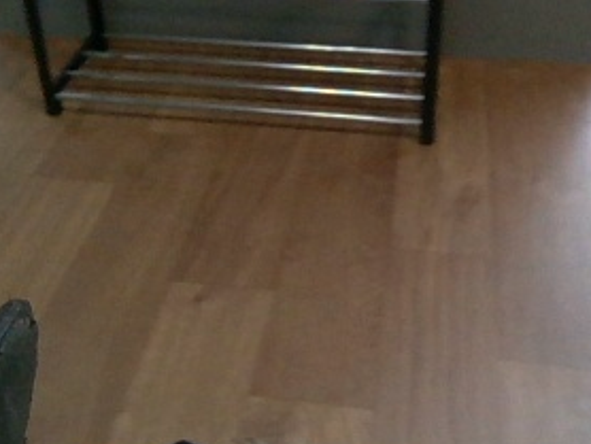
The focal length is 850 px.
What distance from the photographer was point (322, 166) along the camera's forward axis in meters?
1.00

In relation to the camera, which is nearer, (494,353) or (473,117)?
(494,353)

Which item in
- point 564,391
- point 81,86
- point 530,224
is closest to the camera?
point 564,391

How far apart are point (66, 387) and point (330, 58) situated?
0.67 metres

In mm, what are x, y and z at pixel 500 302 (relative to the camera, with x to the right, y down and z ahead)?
(198, 77, 821)

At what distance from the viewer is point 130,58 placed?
123.4cm

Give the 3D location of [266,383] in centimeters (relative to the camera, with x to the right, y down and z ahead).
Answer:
(-2.4, 13.8, 74.6)

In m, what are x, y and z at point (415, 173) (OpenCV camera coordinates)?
(0.142, -0.059, 0.997)

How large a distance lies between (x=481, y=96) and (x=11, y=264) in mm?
642

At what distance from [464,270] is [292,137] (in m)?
0.31

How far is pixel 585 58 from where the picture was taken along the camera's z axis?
1.21 metres

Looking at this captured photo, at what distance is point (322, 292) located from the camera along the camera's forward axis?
83.4 centimetres

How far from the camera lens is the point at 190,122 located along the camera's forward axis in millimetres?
1091

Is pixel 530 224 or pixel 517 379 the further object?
pixel 530 224

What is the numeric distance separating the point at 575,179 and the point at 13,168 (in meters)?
0.66

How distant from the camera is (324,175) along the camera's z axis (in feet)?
3.26

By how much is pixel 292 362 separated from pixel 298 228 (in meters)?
0.19

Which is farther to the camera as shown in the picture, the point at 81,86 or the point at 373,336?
the point at 81,86

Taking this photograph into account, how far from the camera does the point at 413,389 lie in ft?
2.42

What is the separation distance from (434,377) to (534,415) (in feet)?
0.29

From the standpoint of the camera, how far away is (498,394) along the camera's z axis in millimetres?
733

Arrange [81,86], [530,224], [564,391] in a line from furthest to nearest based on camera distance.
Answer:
[81,86]
[530,224]
[564,391]

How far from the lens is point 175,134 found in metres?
1.06
